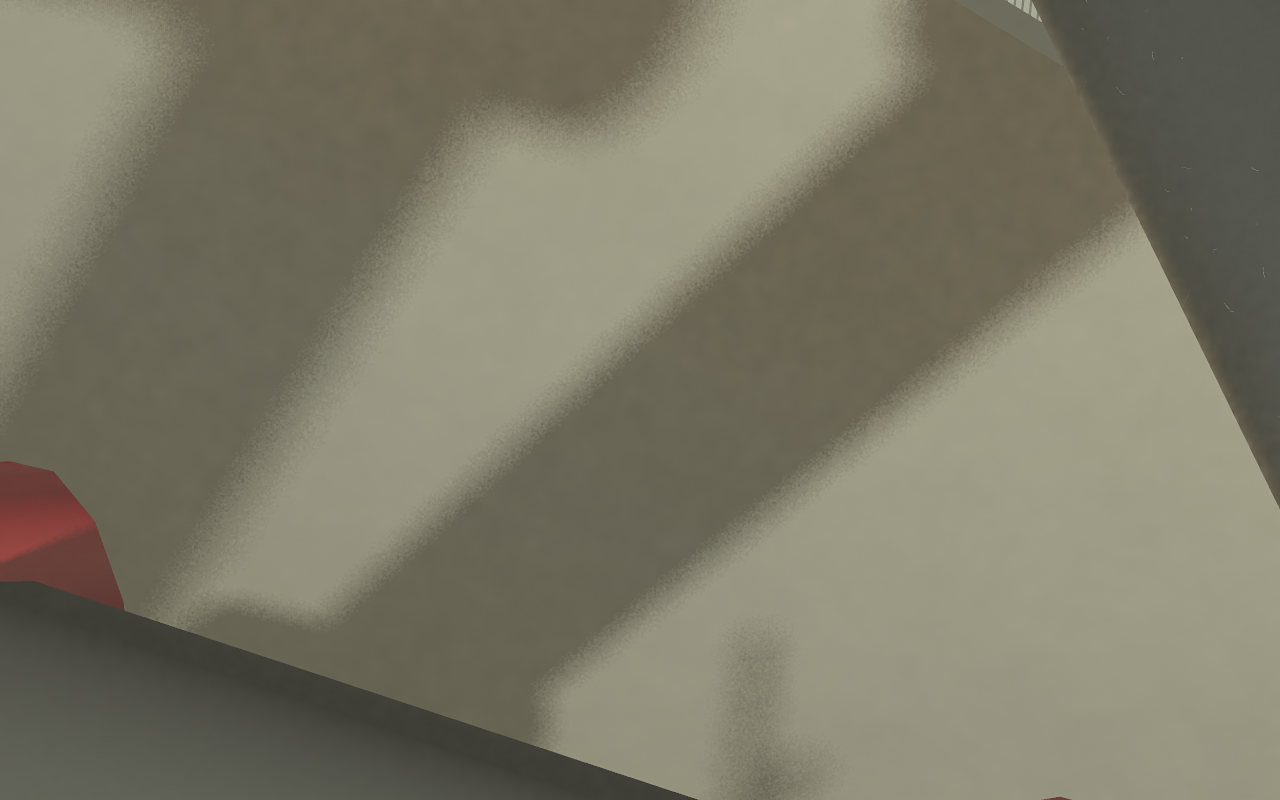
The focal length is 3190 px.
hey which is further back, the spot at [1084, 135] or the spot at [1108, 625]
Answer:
The spot at [1108, 625]
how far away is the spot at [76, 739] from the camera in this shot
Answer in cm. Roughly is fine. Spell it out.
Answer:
Sixty-eight centimetres
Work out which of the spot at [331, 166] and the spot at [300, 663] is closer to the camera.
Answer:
The spot at [331, 166]
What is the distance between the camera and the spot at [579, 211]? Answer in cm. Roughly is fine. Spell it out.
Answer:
One hundred forty-three centimetres
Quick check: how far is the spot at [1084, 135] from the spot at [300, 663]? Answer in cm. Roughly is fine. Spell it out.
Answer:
Fifty-five centimetres
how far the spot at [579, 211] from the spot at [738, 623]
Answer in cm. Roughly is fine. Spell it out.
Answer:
Twenty-eight centimetres
